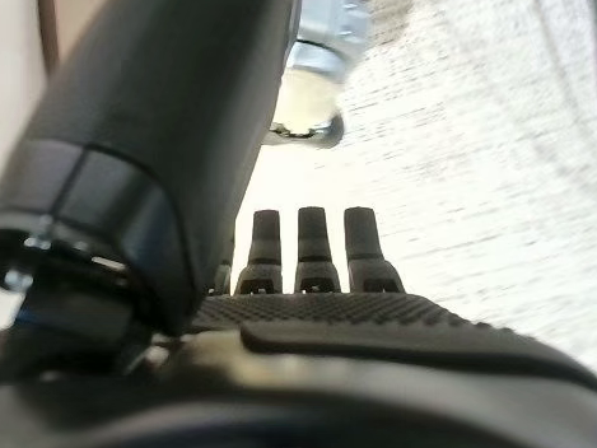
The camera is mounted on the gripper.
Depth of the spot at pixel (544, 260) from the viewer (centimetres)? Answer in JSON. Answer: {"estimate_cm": 58.4}
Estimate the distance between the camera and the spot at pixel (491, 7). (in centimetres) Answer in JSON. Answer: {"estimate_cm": 56.6}
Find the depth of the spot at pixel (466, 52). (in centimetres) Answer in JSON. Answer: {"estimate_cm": 57.3}
